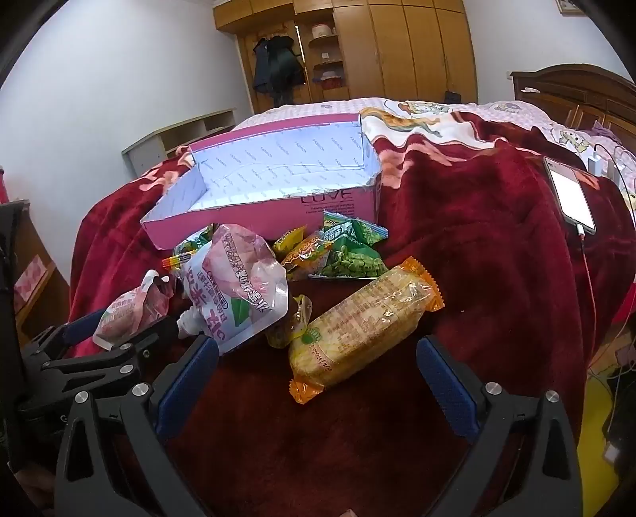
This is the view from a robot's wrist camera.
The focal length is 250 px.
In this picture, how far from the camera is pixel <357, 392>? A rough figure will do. 12 cm
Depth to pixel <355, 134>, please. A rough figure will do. 30 cm
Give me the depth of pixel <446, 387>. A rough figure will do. 7 cm
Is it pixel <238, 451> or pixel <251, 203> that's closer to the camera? pixel <238, 451>
